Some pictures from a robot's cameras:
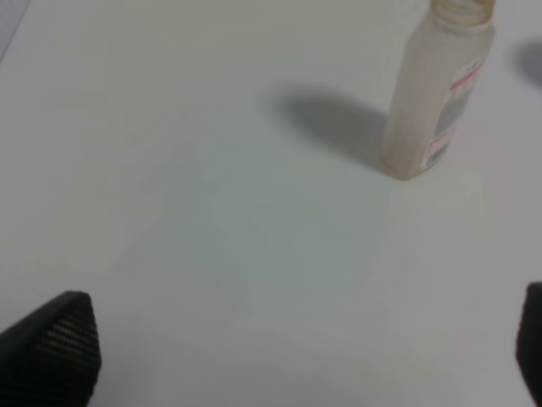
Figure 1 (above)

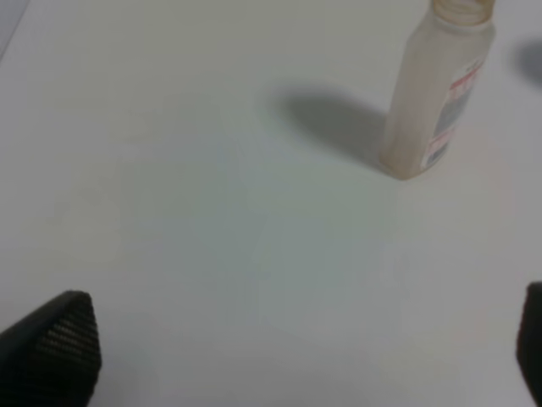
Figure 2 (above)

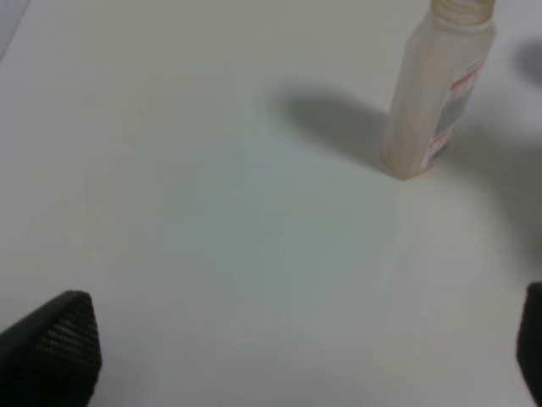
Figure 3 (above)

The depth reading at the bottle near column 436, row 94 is 34.3 centimeters.
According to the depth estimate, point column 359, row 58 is 51.5 centimeters from the camera.
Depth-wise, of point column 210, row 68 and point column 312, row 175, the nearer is point column 312, row 175.
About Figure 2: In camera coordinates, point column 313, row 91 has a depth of 48.2 centimeters.
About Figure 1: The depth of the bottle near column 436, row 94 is 34.3 centimeters.
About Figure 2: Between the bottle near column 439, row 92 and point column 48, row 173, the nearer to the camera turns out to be the bottle near column 439, row 92.
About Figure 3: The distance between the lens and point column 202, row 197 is 40.1 centimeters.
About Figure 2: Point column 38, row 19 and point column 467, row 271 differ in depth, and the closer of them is point column 467, row 271.
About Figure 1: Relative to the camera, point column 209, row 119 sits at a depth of 45.7 centimeters.
